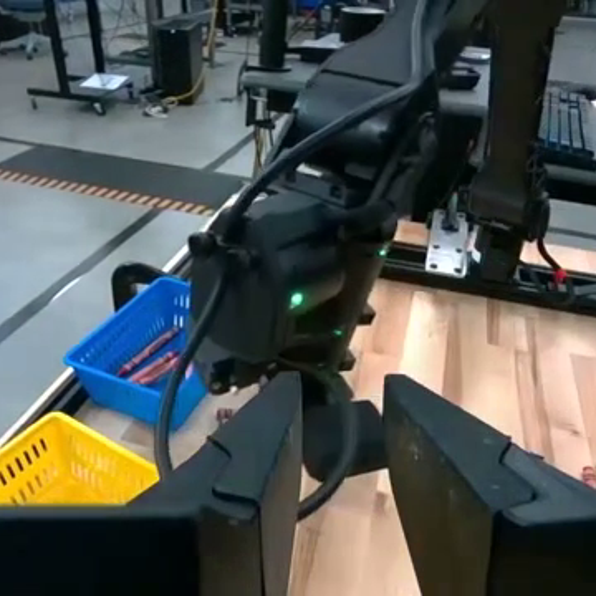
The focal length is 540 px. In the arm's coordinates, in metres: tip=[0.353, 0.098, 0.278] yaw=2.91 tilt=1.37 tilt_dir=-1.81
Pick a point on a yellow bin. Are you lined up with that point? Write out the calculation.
Yellow bin: at (62, 466)
Spot straight below the gripper: below the picture
Error right in the picture ≈ -0.183 m
Error up in the picture ≈ 0.199 m
Picture right, in the arm's axes = (cos(yaw), sin(yaw)) = (cos(2.91), sin(2.91)) = (-0.973, 0.230)
Picture up, in the arm's axes = (-sin(yaw), cos(yaw)) = (-0.230, -0.973)
Move = error right × picture right + error up × picture up = -0.183 × (-0.973, 0.230) + 0.199 × (-0.230, -0.973) = (0.132, -0.236) m
Goal = tip + move = (0.353, 0.098) + (0.132, -0.236) = (0.485, -0.138) m
Length of the move = √(0.132² + (-0.236)²) = 0.270 m
Lined up (within 0.02 m)? 0.270 ≥ 0.02, so no
